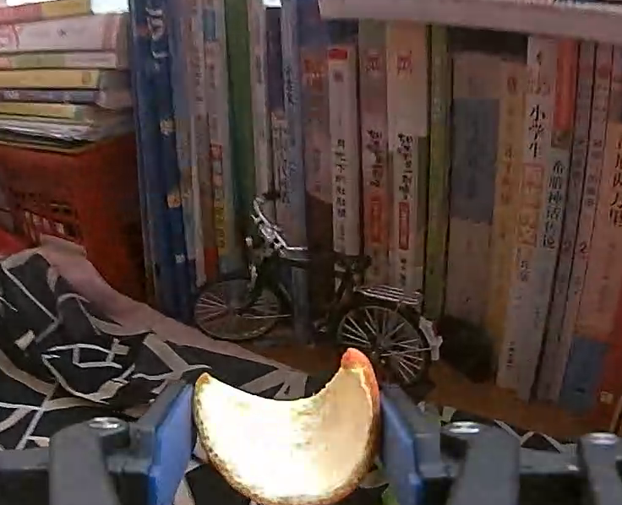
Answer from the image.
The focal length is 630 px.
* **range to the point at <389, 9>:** 0.318 m
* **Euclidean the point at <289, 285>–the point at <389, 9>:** 0.191 m
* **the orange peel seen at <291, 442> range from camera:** 0.136 m
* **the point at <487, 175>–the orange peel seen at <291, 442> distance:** 0.257 m
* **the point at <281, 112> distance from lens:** 0.387 m
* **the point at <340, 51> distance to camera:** 0.345 m
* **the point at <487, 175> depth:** 0.353 m
